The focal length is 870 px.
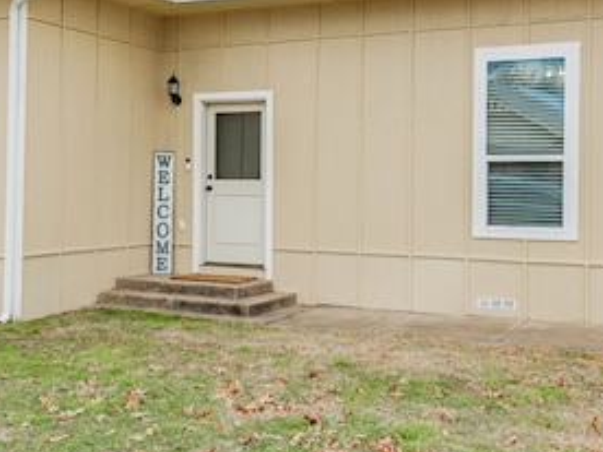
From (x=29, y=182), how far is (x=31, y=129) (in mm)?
439

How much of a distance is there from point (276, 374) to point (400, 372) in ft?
2.52

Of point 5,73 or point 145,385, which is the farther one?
point 5,73

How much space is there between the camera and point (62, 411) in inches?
179

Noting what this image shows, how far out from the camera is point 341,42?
25.9 feet

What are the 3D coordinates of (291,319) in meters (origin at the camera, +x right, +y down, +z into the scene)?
(-0.08, 0.79, 7.39)

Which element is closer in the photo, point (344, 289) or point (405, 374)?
point (405, 374)

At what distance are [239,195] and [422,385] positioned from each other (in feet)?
12.7

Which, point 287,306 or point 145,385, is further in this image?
point 287,306

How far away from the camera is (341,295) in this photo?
806cm

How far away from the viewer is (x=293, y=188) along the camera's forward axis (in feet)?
26.9

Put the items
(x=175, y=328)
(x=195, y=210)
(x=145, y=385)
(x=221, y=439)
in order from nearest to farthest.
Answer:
(x=221, y=439) < (x=145, y=385) < (x=175, y=328) < (x=195, y=210)

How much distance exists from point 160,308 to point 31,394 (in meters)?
2.90

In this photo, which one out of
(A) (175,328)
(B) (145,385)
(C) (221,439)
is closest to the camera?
(C) (221,439)

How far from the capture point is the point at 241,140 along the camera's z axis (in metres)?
8.52

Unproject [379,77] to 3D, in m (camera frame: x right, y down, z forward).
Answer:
(0.69, -1.33, 7.76)

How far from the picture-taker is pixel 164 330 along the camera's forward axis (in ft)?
22.4

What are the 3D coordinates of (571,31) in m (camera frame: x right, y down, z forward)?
(2.20, -1.59, 7.09)

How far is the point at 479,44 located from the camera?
737cm

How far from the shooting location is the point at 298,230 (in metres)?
8.20

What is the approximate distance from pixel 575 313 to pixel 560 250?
1.73ft

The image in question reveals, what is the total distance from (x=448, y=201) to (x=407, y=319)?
1.08 metres

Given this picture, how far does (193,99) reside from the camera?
8.56 m
